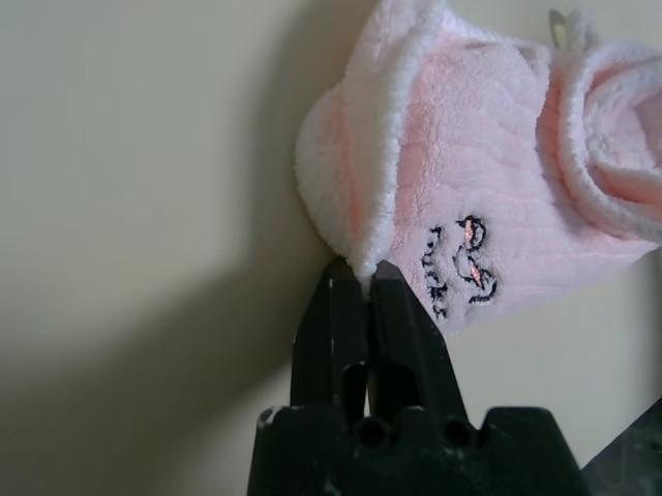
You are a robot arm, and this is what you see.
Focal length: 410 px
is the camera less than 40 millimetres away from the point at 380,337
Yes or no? no
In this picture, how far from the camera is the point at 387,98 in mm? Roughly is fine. 113 millimetres
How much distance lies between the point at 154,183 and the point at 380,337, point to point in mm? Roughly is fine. 63 millimetres
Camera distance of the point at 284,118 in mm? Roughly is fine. 118 millimetres
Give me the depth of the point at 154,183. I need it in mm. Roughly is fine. 96 millimetres
